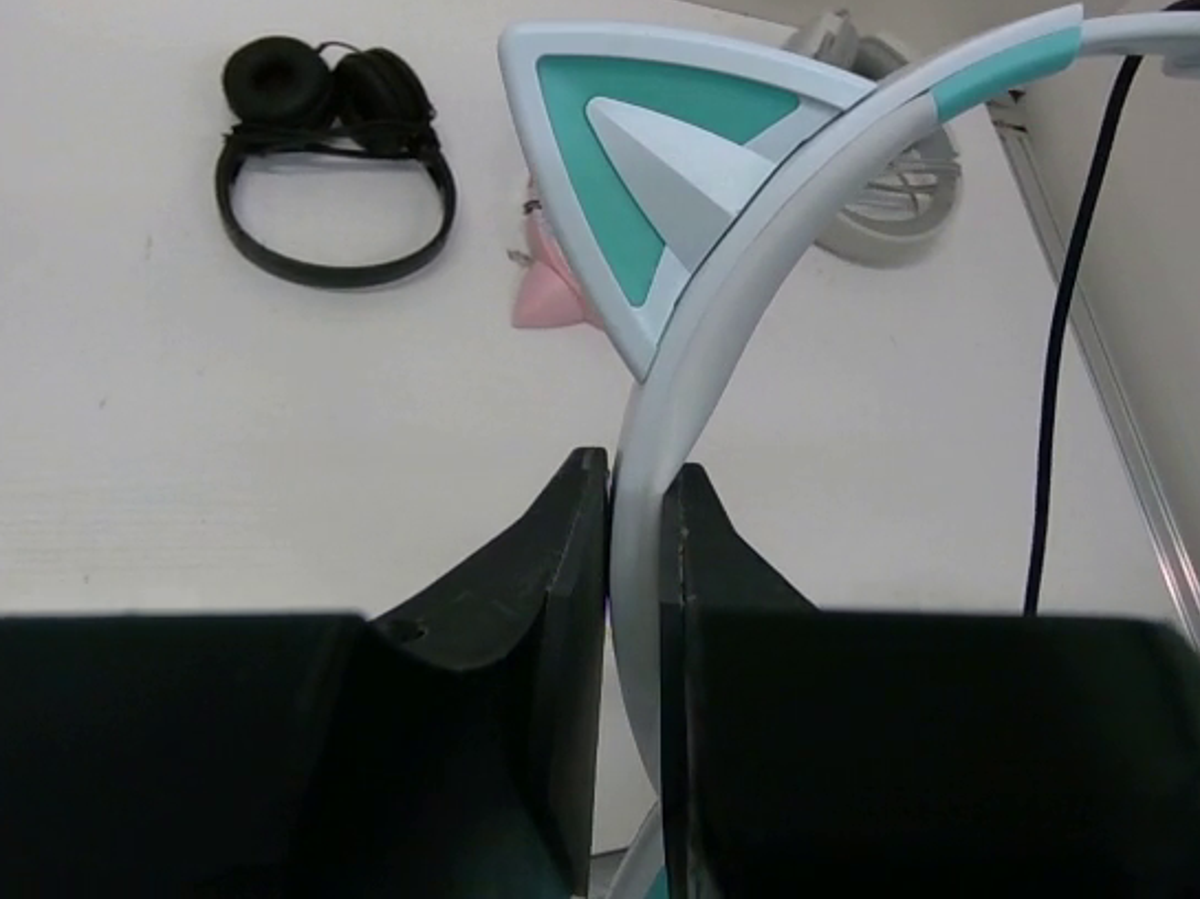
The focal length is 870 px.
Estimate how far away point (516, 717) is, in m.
0.063
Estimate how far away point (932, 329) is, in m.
0.772
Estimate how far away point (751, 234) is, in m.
0.123
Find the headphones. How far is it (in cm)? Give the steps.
Pixel: (289, 100)
Opposite edges: (219, 161), (445, 161)
Span in the image = 445 - 219 = 226 px
True span ≈ 14.2 cm
Depth = focal length * true span / span in the image = 870 * 14.2 / 226 = 54.7 cm
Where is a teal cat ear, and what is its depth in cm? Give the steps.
Pixel: (652, 128)
Opposite edges: (506, 32), (735, 214)
Span in the image = sqrt((735 - 506)^2 + (214 - 32)^2) = 293 px
True span ≈ 4.2 cm
Depth = focal length * true span / span in the image = 870 * 4.2 / 293 = 12.5 cm
